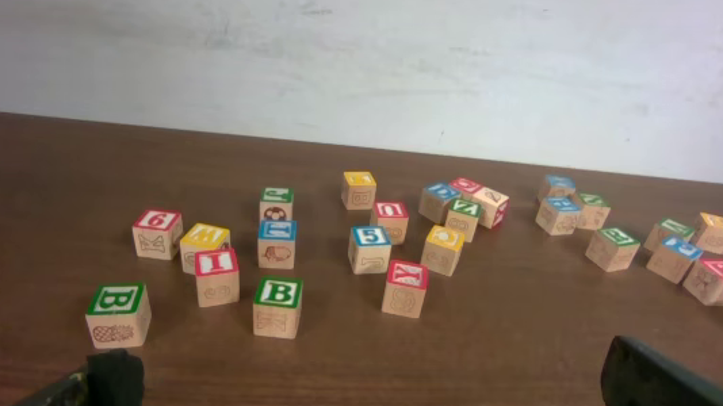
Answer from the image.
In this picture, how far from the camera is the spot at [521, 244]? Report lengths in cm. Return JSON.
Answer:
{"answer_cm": 45.3}
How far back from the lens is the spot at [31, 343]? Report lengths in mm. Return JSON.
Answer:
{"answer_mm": 281}
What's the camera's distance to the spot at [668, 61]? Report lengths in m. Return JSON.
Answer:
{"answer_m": 0.569}
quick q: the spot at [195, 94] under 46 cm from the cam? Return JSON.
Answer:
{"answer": false}
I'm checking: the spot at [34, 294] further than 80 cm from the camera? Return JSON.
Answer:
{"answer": false}
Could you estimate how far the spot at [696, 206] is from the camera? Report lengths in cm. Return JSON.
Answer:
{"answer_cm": 58.1}
